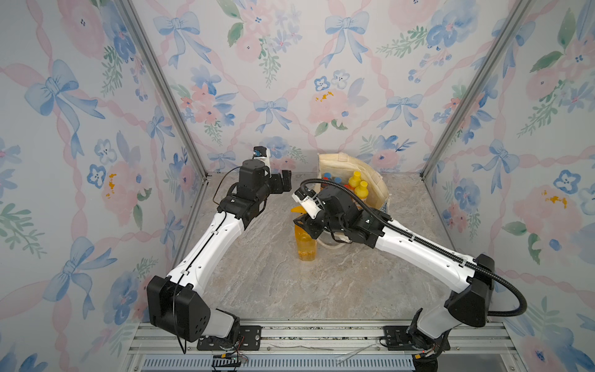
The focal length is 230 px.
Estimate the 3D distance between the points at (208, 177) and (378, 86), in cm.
93.5
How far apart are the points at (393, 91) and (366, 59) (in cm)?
17.8
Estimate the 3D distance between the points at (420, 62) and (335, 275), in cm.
85.8
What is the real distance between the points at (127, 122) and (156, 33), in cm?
32.6
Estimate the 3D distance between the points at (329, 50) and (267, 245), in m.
0.781
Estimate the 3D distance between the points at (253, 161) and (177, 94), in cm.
59.7
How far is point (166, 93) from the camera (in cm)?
89.6
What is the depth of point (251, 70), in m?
0.876
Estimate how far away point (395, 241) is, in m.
0.486
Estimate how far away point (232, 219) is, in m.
0.525
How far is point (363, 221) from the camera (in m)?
0.523
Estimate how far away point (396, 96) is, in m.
0.953
